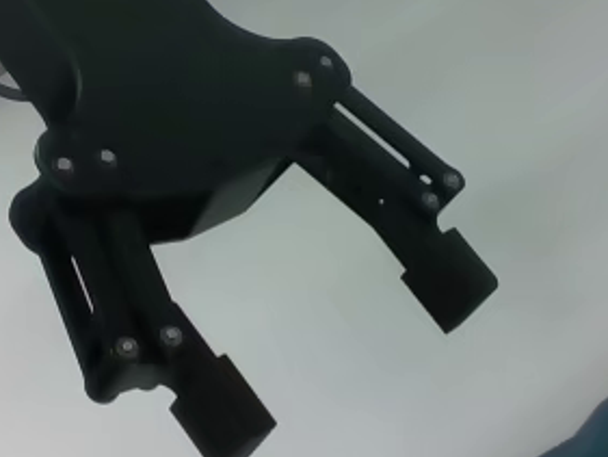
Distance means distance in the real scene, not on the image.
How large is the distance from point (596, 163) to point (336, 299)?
0.366 feet

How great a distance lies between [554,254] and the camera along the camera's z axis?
1.553 ft

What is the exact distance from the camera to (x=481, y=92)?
22.33 inches

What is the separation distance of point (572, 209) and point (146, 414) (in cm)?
18.2

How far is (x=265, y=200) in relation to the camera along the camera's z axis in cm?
58.2

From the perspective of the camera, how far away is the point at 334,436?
45.9cm

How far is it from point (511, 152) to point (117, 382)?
11.61 inches

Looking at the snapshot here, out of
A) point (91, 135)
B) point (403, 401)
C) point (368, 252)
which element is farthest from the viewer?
point (368, 252)

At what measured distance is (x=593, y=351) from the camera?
432 mm

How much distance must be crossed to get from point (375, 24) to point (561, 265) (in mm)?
224

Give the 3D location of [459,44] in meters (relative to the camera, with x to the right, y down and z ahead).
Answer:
(0.072, -0.085, 0.603)

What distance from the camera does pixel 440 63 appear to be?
1.960 feet

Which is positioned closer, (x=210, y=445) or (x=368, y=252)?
(x=210, y=445)

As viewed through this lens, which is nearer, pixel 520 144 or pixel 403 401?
pixel 403 401

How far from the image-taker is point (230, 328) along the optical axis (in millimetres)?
529

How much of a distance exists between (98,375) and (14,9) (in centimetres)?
8.5

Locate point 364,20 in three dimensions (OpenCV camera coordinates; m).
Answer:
(0.031, -0.106, 0.660)

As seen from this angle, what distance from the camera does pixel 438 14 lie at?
630 millimetres

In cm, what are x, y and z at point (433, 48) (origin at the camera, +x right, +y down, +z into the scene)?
(6.1, -8.4, 61.0)

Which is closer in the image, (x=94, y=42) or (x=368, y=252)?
(x=94, y=42)

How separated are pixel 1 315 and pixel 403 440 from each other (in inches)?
9.73

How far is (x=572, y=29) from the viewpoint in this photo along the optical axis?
22.44 inches

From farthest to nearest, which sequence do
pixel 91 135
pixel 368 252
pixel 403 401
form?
pixel 368 252
pixel 403 401
pixel 91 135
